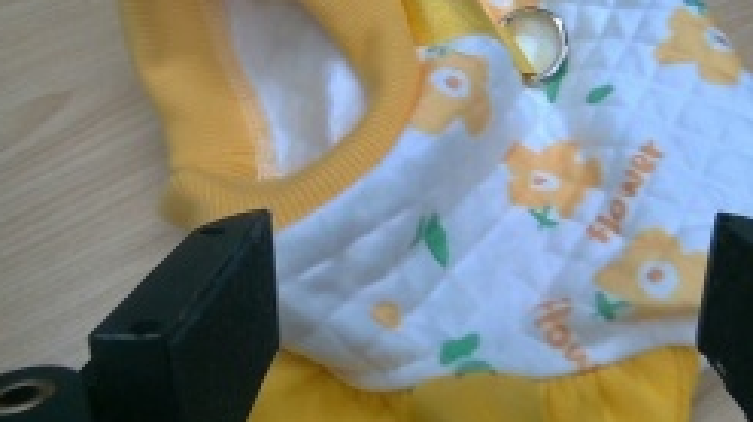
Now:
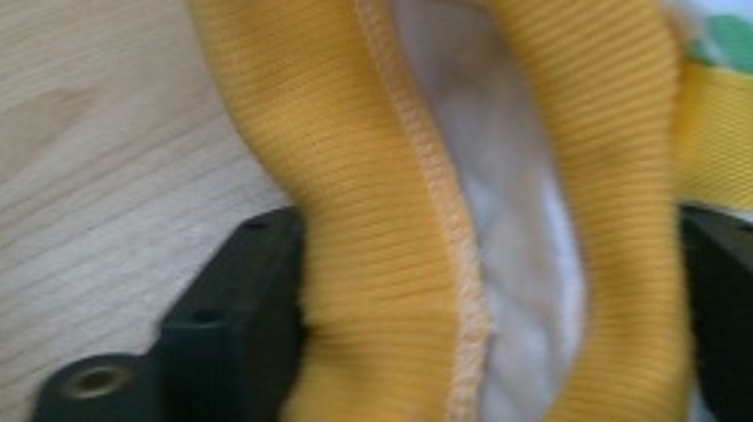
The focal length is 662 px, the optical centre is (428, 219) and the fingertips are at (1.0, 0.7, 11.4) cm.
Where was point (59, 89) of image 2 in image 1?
[49, 93]
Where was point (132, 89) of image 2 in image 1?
[92, 89]
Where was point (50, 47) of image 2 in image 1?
[43, 73]
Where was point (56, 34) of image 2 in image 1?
[46, 67]
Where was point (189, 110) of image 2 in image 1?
[126, 97]
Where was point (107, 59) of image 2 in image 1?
[78, 76]
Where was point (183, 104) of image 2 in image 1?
[123, 94]
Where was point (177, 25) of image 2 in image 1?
[118, 54]
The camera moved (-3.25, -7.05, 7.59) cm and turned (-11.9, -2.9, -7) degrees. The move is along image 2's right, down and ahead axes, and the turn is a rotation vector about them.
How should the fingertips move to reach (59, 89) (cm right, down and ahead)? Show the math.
Match in image 1: (49, 93)
Lens distortion: small
Corrected for the turn = (49, 93) rotated by (11.9, 2.9, 7) degrees = (95, -98)
Shift in y = -98 - 89 = -187 px
Pixels from centre = -98 - 219 = -317 px
Depth = (focal length * move down - pixels from centre * move ahead) / shift = (662 * (-7.05) - (-317) * 7.59) / (-187) = (-4667.1 - (-2406.03)) / (-187) = -2261.07 / (-187) = 12.1 cm
Right of the camera = (x - centre x) * depth / focal length = (59 - 428) * 12.1 / 662 = -6.7 cm
Down from the camera = (y - centre y) * depth / focal length = (89 - 219) * 12.1 / 662 = -2.4 cm
Offset = (right, down, depth) - fingertips = (-6.7, -2.4, 12.1) - (1.0, 0.7, 11.4) = (-7.7, -3.1, 0.7) cm
If I closed now, would that point be between the fingertips? no
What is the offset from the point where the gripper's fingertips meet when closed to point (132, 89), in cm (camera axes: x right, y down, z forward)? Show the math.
Match in image 1: (92, 89)
Lens distortion: small
Corrected for the turn = (92, 89) rotated by (11.9, 2.9, 7) degrees = (139, -98)
Shift in y = -98 - 89 = -187 px
Pixels from centre = -98 - 219 = -317 px
Depth = (focal length * move down - pixels from centre * move ahead) / shift = (662 * (-7.05) - (-317) * 7.59) / (-187) = (-4667.1 - (-2406.03)) / (-187) = -2261.07 / (-187) = 12.1 cm
Right of the camera = (x - centre x) * depth / focal length = (132 - 428) * 12.1 / 662 = -5.4 cm
Down from the camera = (y - centre y) * depth / focal length = (89 - 219) * 12.1 / 662 = -2.4 cm
Offset = (right, down, depth) - fingertips = (-5.4, -2.4, 12.1) - (1.0, 0.7, 11.4) = (-6.4, -3.1, 0.7) cm
If I closed now, would that point be between the fingertips? no
